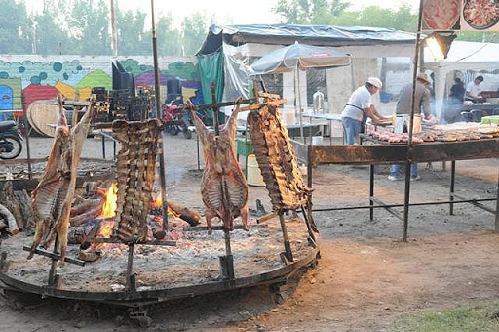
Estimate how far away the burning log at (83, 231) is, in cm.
618.8
